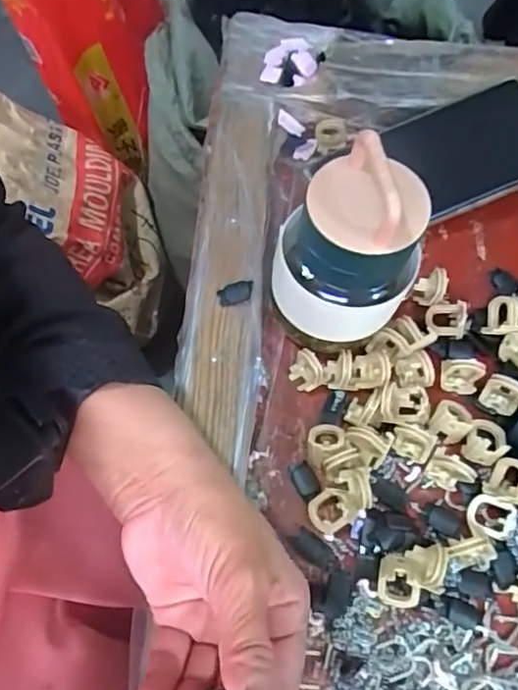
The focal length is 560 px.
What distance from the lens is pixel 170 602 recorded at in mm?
234

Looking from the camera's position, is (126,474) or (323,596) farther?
(323,596)

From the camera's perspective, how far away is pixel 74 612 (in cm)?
30.9

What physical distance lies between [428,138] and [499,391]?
183 millimetres

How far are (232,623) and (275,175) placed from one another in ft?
1.05

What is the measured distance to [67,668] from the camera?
287 millimetres

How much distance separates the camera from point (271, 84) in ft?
1.44

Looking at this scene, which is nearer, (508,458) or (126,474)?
(126,474)

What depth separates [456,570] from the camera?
30.9 centimetres

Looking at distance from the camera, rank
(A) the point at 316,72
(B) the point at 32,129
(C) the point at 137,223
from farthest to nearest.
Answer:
(C) the point at 137,223 > (B) the point at 32,129 > (A) the point at 316,72

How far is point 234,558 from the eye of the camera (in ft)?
0.67

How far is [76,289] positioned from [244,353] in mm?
110

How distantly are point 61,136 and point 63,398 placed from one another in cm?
67.7

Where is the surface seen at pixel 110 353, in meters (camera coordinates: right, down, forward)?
(-0.068, 0.004, 0.247)

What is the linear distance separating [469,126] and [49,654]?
0.42 meters

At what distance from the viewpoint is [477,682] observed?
0.947ft

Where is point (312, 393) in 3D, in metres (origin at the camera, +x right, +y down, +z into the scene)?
(0.032, 0.031, 0.356)

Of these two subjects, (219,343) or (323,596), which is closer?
(323,596)

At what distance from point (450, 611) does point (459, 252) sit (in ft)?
0.78

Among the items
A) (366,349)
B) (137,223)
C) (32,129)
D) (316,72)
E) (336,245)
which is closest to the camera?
(336,245)

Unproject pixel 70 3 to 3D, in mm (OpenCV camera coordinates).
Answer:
(-242, -430, 705)

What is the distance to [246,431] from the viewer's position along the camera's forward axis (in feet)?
1.09

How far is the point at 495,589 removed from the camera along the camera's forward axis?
310 mm
